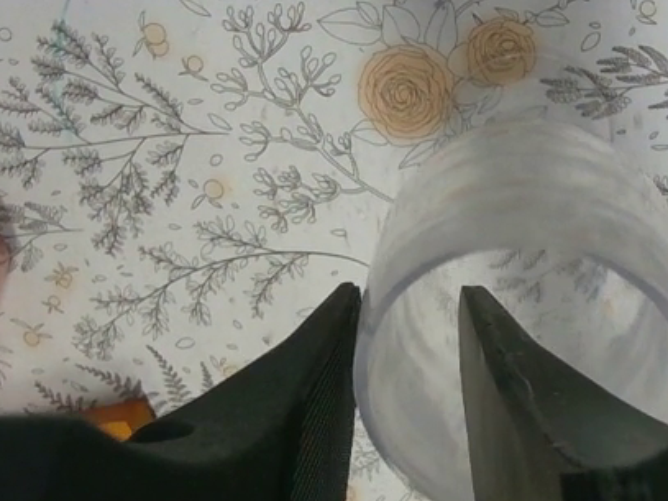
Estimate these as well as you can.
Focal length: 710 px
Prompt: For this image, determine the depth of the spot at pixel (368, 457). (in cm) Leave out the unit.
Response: 35.5

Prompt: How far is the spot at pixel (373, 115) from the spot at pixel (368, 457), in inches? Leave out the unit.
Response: 6.7

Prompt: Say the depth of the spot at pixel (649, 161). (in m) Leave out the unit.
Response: 0.267

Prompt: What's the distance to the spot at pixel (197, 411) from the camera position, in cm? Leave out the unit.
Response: 8.4

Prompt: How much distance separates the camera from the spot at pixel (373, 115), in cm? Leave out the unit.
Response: 28.9

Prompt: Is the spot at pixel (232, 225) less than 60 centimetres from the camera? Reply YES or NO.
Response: YES

